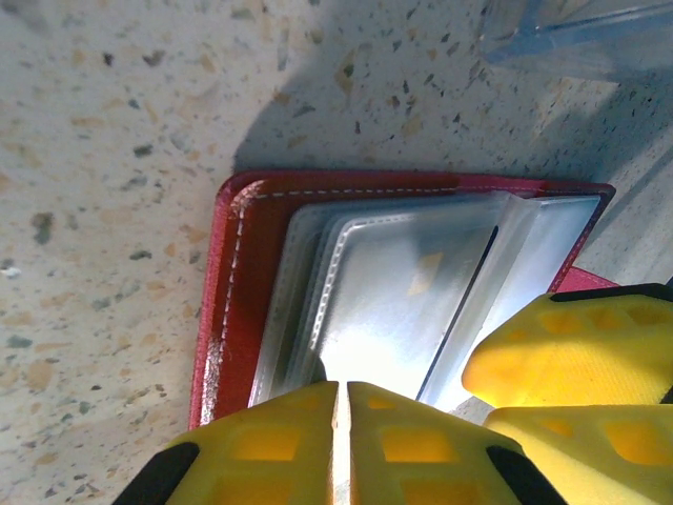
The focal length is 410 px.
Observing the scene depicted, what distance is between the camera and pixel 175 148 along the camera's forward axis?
0.054m

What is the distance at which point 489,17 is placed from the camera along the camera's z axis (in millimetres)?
76

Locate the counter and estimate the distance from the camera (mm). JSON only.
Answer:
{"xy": [105, 158], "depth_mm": 50}

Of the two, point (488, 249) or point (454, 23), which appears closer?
point (454, 23)

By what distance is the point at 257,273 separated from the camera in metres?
0.069

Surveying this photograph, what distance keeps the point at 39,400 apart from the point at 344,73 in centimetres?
6.9

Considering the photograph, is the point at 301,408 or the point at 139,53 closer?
the point at 139,53

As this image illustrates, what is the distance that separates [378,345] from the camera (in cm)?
9.9

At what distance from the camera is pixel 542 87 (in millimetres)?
100

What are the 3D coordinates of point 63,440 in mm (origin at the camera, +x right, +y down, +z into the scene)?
(-46, 32, 69)

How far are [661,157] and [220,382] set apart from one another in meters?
0.230

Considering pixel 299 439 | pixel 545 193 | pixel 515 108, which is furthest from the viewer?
pixel 545 193

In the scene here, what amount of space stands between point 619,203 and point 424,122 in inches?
6.51

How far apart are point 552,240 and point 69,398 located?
0.461 feet

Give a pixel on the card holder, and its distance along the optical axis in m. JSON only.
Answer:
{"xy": [223, 306], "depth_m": 0.069}

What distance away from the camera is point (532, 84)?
0.097 metres

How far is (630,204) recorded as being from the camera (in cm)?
20.9

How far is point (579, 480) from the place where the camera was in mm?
80

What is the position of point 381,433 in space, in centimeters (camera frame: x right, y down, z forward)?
(0.7, 3.0, 6.8)
